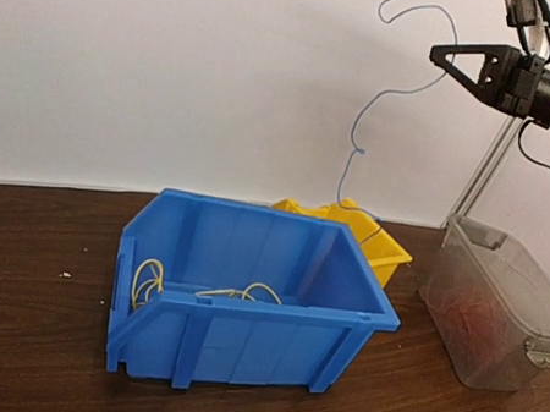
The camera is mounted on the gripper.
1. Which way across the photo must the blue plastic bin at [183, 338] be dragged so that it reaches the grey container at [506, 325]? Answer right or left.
Right.
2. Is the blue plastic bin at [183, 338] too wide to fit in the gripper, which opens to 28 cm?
No.
